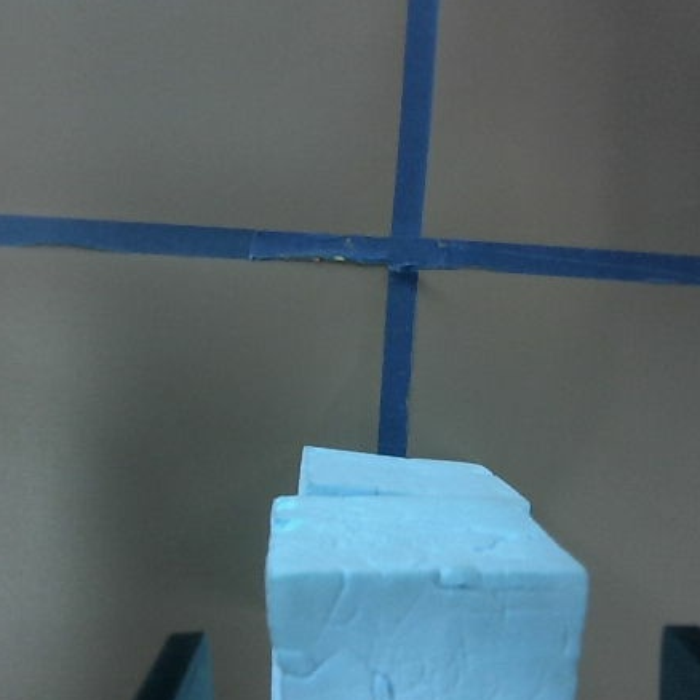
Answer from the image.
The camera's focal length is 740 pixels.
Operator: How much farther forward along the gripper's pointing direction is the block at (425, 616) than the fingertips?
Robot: Approximately 1.3 centimetres
